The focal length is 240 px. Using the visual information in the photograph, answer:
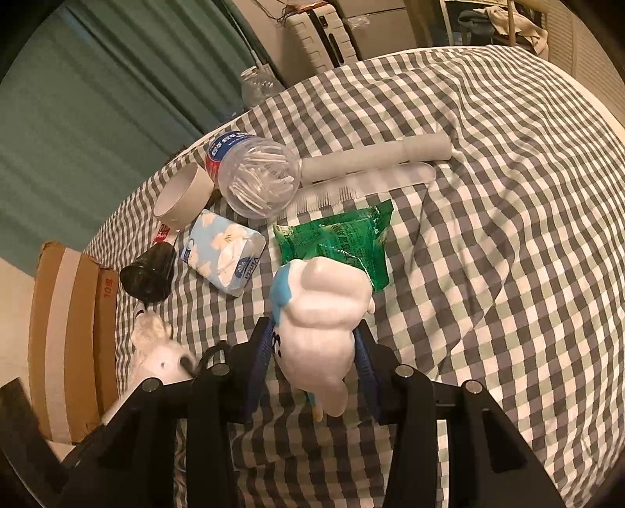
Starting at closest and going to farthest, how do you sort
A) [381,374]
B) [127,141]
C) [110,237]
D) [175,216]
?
1. [381,374]
2. [175,216]
3. [110,237]
4. [127,141]

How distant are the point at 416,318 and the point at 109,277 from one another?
39.9 cm

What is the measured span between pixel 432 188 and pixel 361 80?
0.471 ft

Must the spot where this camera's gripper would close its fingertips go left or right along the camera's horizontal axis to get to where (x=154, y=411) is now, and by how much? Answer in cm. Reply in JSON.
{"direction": "left", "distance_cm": 4.8}

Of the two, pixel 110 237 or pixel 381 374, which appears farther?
pixel 110 237

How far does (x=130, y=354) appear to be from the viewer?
0.744 feet

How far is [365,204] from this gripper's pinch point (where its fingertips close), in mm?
94

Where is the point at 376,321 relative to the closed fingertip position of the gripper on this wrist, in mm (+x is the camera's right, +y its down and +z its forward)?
(37, -2, 8)

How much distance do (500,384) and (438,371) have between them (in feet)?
0.142

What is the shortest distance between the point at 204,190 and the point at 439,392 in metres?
0.259

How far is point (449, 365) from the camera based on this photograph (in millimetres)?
113

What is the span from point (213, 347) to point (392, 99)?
0.262 m

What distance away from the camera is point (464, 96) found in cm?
15.4

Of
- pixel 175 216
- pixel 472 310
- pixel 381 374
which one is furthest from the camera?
pixel 175 216

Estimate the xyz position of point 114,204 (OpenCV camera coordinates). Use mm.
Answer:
(-976, -283, 866)

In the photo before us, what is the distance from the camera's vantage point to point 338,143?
188mm

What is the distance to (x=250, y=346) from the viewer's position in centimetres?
8.8

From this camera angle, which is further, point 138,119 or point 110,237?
point 138,119

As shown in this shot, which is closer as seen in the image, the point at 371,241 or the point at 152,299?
the point at 371,241

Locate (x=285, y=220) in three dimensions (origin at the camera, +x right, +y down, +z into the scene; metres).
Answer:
(-0.022, -0.033, 0.190)

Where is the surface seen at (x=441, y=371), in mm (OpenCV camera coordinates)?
(74, 62, 113)

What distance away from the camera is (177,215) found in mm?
222

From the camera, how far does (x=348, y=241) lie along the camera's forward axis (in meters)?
0.135

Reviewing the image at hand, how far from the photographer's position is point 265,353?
90mm

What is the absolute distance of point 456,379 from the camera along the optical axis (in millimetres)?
108

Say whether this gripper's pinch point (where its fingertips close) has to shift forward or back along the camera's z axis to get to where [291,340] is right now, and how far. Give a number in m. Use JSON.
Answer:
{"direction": "back", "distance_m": 0.038}

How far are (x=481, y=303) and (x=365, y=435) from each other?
10.1 centimetres
